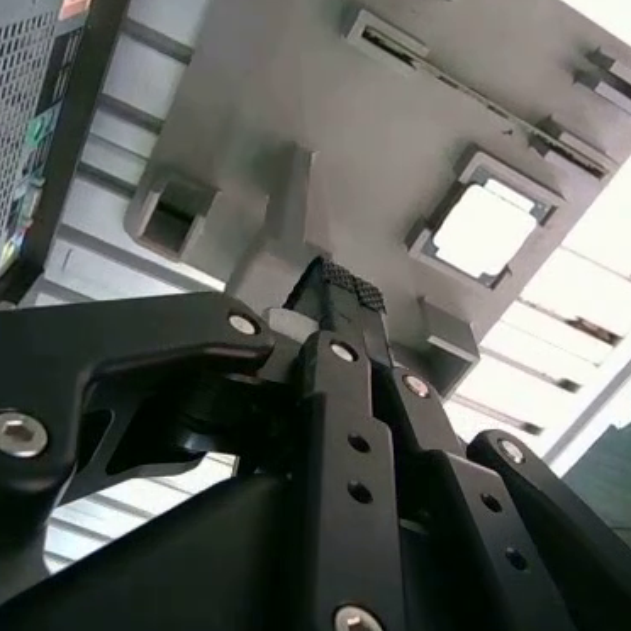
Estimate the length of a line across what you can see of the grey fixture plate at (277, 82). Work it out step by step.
Real span ≈ 21.7 cm
Edges: (199, 43), (578, 218)
Apparent span = √((578 − 199)² + (218 − 43)²) = 417 px
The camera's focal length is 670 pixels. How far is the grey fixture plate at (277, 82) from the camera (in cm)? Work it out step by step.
Distance from the camera = focal length × real span ÷ apparent span = 670 × 21.7 ÷ 417 = 34.9 cm
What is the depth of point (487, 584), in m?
0.08
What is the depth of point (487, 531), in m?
0.09
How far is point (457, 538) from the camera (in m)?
0.09
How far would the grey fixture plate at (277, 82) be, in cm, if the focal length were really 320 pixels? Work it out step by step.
Distance from the camera = focal length × real span ÷ apparent span = 320 × 21.7 ÷ 417 = 16.7 cm
